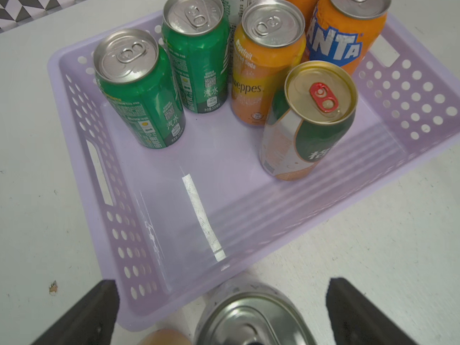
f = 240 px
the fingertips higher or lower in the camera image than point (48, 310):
higher
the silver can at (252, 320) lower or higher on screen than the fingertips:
lower
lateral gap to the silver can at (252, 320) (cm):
1.8 right
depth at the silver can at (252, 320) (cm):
10.8
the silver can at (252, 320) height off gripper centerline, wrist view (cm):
2.5 down
